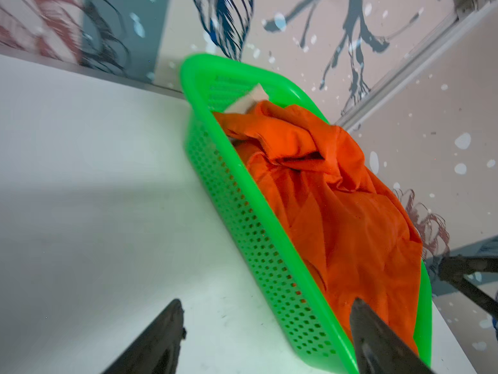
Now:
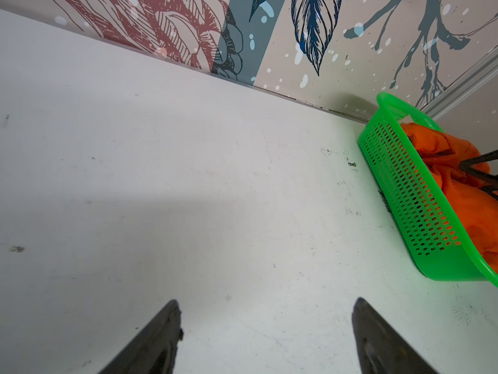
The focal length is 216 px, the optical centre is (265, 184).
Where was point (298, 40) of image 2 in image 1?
[207, 28]
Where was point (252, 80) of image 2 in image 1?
[150, 76]
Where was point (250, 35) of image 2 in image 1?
[133, 16]
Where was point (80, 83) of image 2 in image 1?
out of view
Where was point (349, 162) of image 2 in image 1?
hidden
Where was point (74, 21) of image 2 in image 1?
out of view
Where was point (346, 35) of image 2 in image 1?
[266, 28]
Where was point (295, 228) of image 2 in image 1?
[199, 293]
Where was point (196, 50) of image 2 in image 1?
[41, 30]
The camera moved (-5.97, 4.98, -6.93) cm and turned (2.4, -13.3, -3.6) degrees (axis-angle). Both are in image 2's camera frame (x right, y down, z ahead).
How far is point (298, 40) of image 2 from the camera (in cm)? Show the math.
Same point in image 1: (207, 28)
Lens distortion: small, but non-square pixels can throw off triangulation
Estimated depth: about 40.8 cm
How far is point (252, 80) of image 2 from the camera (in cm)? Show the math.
Same point in image 1: (150, 76)
Lens distortion: small, but non-square pixels can throw off triangulation
Estimated depth: about 43.9 cm
